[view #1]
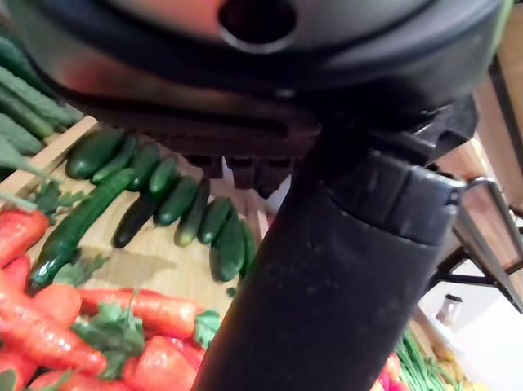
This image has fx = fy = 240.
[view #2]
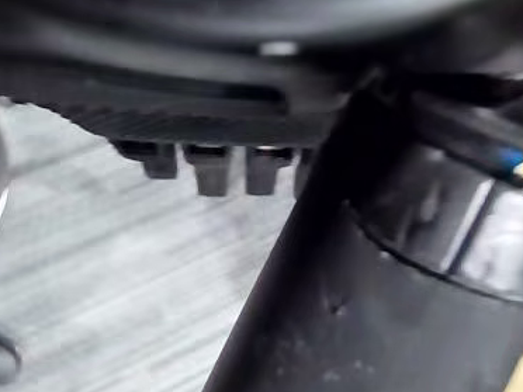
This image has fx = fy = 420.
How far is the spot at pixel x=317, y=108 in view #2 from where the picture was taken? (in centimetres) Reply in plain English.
Measured from the camera, the spot at pixel x=317, y=108 in view #2 is 6.6 centimeters away.
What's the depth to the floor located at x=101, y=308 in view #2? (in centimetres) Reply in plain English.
The image puts the floor located at x=101, y=308 in view #2 at a depth of 62.4 centimeters.
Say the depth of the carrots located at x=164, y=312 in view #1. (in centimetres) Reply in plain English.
From where the picture was taken, the carrots located at x=164, y=312 in view #1 is about 27.3 centimeters away.
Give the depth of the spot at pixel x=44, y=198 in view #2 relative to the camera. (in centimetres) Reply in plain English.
The estimated depth of the spot at pixel x=44, y=198 in view #2 from the camera is 56.8 centimeters.
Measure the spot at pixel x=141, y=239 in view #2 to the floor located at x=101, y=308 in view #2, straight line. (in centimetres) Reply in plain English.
The estimated distance from the floor located at x=101, y=308 in view #2 to the spot at pixel x=141, y=239 in view #2 is 12.4 centimeters.
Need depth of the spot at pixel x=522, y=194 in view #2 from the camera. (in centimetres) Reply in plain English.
The spot at pixel x=522, y=194 in view #2 is at a depth of 5.9 centimeters.
